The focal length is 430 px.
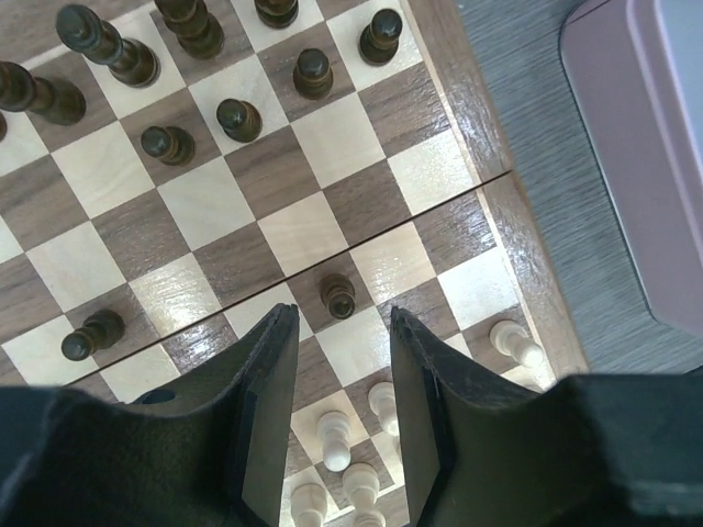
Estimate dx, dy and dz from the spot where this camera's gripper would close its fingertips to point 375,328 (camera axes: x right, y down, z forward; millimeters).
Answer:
(14, 11, 48)

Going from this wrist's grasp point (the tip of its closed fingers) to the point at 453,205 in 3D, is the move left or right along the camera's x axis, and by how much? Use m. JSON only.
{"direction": "right", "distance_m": 0.048}

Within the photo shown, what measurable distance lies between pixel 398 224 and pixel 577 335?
0.11 m

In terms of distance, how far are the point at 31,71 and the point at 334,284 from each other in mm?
144

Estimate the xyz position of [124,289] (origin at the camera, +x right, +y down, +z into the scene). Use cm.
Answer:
(-9.7, 1.0, 18.3)

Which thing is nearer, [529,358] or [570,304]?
[529,358]

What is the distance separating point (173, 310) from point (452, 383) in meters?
0.14

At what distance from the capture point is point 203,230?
0.18 m

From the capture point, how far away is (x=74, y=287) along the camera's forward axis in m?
0.18

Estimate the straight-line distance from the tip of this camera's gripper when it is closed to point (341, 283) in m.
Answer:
0.04

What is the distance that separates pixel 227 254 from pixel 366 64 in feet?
0.32

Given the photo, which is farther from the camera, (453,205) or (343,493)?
(343,493)

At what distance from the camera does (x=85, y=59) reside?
16.6cm

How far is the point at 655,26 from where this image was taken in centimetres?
15.6

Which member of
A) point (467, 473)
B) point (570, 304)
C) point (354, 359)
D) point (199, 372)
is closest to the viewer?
point (467, 473)

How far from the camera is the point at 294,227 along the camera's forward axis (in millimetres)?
185

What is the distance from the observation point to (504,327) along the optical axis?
197 millimetres

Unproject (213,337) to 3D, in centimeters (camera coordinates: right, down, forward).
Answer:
(-6.1, 3.2, 19.1)

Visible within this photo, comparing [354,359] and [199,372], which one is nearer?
[199,372]

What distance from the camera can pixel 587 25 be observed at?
0.608 feet

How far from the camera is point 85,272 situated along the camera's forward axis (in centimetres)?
18.0

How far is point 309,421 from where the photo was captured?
20.3 cm

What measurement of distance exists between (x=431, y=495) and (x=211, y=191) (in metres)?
0.14

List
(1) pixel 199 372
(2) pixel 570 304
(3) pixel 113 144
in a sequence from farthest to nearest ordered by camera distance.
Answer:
(2) pixel 570 304 > (3) pixel 113 144 > (1) pixel 199 372

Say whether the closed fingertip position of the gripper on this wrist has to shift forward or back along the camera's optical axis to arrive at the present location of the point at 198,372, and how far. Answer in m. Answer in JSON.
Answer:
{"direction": "back", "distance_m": 0.061}

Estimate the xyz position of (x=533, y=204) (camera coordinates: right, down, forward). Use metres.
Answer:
(0.093, -0.031, 0.220)

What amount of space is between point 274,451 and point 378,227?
0.11 m
